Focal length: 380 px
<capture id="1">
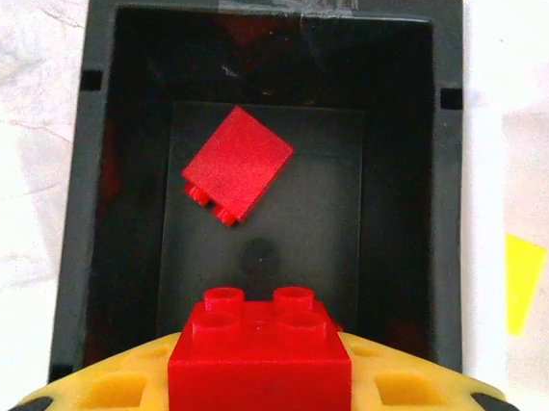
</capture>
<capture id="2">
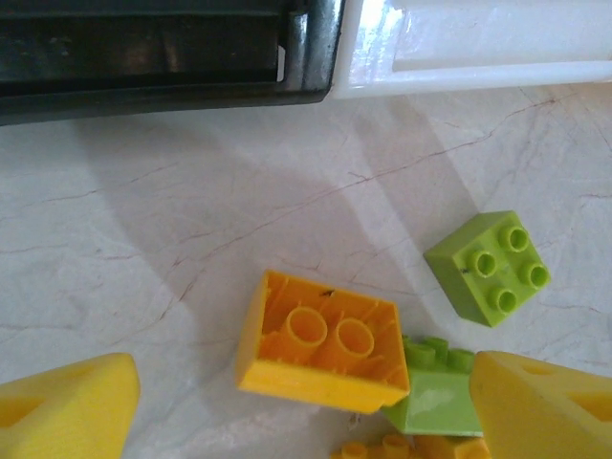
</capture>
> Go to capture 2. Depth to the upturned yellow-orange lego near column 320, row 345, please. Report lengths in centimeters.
11.7 cm.
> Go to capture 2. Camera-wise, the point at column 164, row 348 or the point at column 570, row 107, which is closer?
The point at column 164, row 348.
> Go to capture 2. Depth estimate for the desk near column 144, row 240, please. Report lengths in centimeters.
12.7 cm.
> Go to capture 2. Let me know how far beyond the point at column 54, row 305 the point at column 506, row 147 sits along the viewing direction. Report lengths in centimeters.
3.9 cm.
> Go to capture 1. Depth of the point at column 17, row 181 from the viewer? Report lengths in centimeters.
18.9 cm.
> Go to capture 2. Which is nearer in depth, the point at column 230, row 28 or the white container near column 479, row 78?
The point at column 230, row 28.
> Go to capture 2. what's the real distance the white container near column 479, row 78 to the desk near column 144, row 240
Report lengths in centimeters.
12.2 cm.
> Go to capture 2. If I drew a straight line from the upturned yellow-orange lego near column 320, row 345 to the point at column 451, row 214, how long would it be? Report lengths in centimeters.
7.9 cm.
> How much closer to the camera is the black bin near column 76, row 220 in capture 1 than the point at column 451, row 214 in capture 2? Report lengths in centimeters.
4.3 cm.
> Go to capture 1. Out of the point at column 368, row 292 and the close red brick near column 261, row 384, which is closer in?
The close red brick near column 261, row 384.
